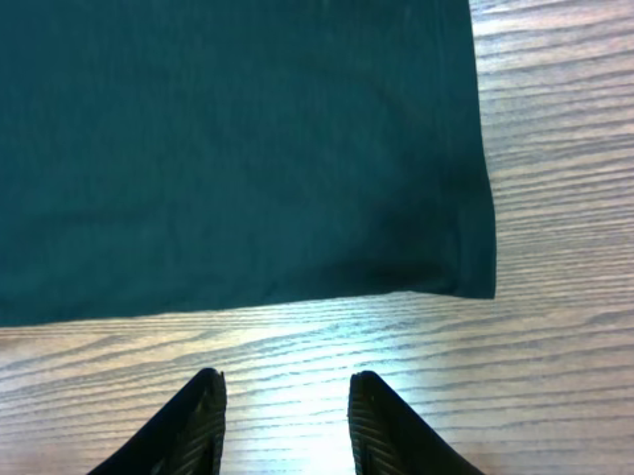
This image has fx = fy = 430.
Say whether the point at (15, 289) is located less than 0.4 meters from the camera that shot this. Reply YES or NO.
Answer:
YES
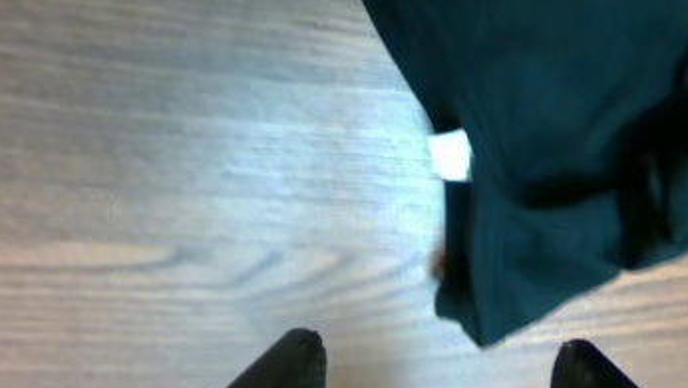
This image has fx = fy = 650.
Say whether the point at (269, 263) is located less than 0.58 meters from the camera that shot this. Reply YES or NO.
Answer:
YES
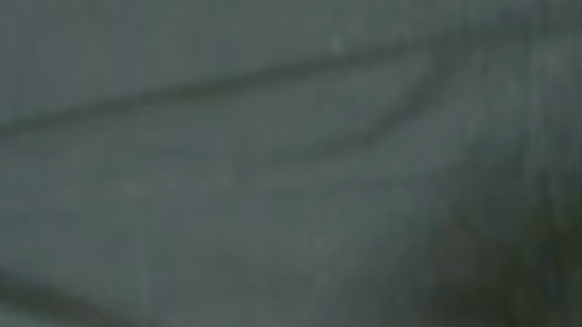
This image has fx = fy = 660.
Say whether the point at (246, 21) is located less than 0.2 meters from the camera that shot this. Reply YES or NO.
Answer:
NO
